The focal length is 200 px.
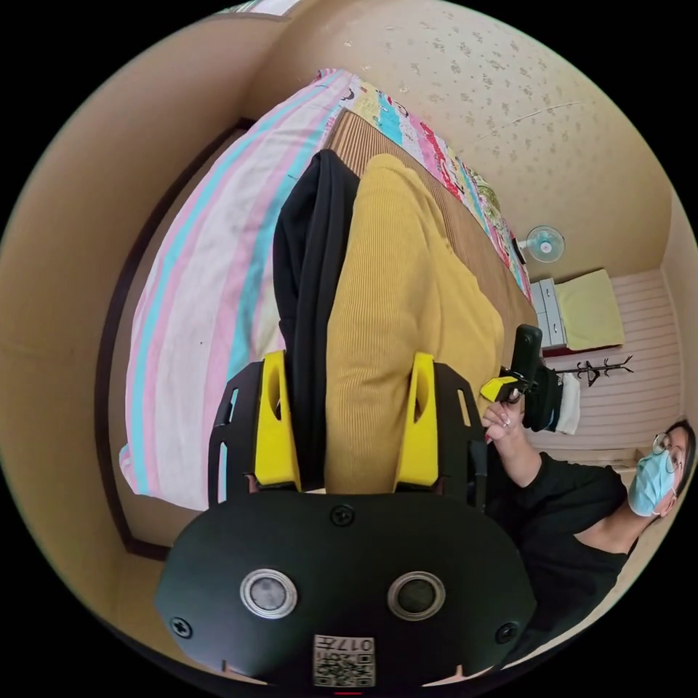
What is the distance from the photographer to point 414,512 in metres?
0.046

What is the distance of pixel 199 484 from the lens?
0.175 m

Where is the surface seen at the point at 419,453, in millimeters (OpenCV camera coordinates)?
(24, 36, 68)

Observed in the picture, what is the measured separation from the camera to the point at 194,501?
165mm

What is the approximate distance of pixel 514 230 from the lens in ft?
5.092

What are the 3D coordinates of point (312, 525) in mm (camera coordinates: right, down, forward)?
(-11, 45, 43)

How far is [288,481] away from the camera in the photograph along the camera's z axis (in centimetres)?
6.0

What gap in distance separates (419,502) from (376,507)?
0.042 ft

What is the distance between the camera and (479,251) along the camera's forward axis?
29.78 inches

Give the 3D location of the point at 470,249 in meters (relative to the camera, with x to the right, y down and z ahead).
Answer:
(0.469, -0.428, 0.683)

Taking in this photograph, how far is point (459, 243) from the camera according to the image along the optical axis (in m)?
0.636

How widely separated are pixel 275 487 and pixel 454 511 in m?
0.058

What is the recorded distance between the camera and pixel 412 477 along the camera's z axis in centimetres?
6.2

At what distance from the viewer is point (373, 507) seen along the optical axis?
48 mm
